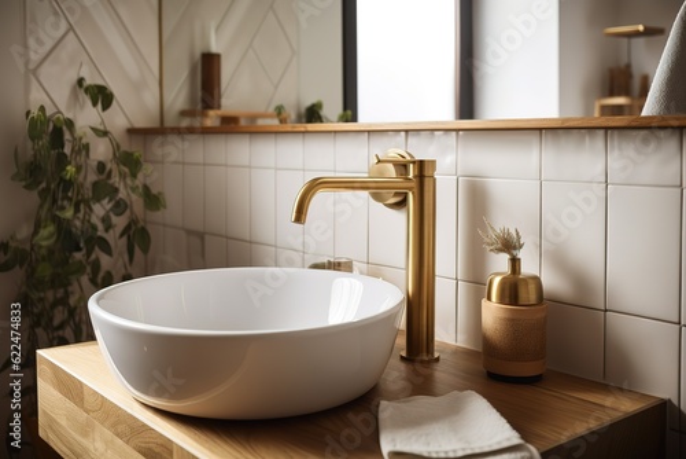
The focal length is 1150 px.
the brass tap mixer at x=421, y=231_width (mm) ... 203
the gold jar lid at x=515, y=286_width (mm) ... 74
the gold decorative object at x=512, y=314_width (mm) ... 85
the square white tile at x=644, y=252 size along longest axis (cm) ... 16.3
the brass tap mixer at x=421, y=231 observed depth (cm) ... 163.7
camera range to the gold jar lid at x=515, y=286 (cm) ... 150.1
